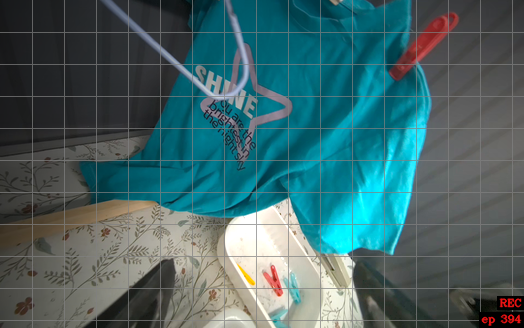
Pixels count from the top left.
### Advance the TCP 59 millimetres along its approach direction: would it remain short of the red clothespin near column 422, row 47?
Yes

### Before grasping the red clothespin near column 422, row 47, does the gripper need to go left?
No

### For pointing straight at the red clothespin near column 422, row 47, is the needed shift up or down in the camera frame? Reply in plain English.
To be aimed dead at the red clothespin near column 422, row 47, I should move in my camera view up.

